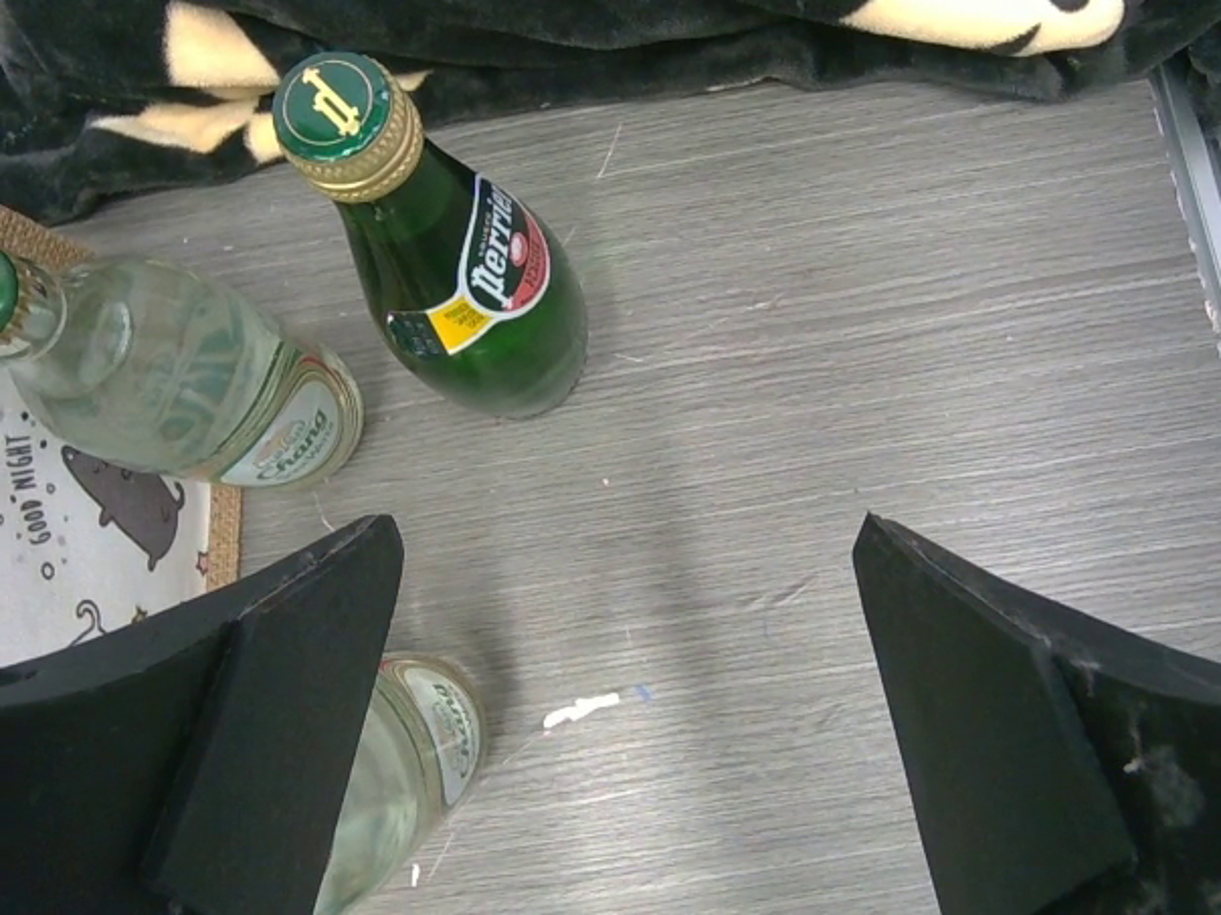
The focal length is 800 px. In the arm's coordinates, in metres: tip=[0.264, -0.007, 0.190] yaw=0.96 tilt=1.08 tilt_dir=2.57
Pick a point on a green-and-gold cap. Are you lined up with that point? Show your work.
Green-and-gold cap: pixel (348, 126)
Spot straight below the gripper: (661, 570)
Gap right in the picture ≈ -0.053 m
Gap up in the picture ≈ 0.080 m
Picture right, in the arm's axes = (cos(yaw), sin(yaw)) = (cos(0.96), sin(0.96)) = (0.574, 0.819)
Picture up, in the arm's axes = (-sin(yaw), cos(yaw)) = (-0.819, 0.574)
Move = gap right × picture right + gap up × picture up = -0.053 × (0.574, 0.819) + 0.080 × (-0.819, 0.574) = (-0.096, 0.003) m
Goal = tip + move = (0.264, -0.007) + (-0.096, 0.003) = (0.168, -0.004) m
Length of the move = √((-0.096)² + 0.003²) = 0.096 m
Lined up (within 0.02 m)? 0.096 ≥ 0.02, so no
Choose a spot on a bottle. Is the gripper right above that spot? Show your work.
Bottle: pixel (470, 283)
Spot straight below the gripper: (661, 570)
Gap right in the picture ≈ -0.045 m
Gap up in the picture ≈ 0.072 m
Picture right, in the arm's axes = (cos(yaw), sin(yaw)) = (cos(0.96), sin(0.96)) = (0.574, 0.819)
Picture up, in the arm's axes = (-sin(yaw), cos(yaw)) = (-0.819, 0.574)
Move = gap right × picture right + gap up × picture up = -0.045 × (0.574, 0.819) + 0.072 × (-0.819, 0.574) = (-0.085, 0.004) m
Goal = tip + move = (0.264, -0.007) + (-0.085, 0.004) = (0.179, -0.003) m
Length of the move = √((-0.085)² + 0.004²) = 0.085 m
Lined up (within 0.02 m)? 0.085 ≥ 0.02, so no
